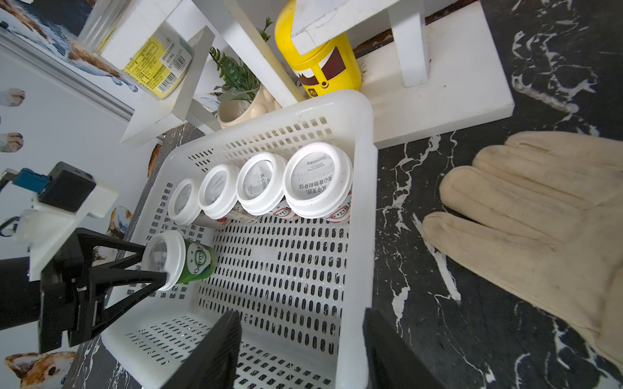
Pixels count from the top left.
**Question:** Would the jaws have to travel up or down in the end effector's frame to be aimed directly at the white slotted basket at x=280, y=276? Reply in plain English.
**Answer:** In gripper coordinates, pointing straight at the white slotted basket at x=280, y=276 requires the gripper to move down.

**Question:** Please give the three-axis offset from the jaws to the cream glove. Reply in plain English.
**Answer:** Head 19.0 centimetres to the right, 1.4 centimetres up and 9.8 centimetres forward.

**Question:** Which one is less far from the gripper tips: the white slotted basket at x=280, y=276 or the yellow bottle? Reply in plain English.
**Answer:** My pick is the white slotted basket.

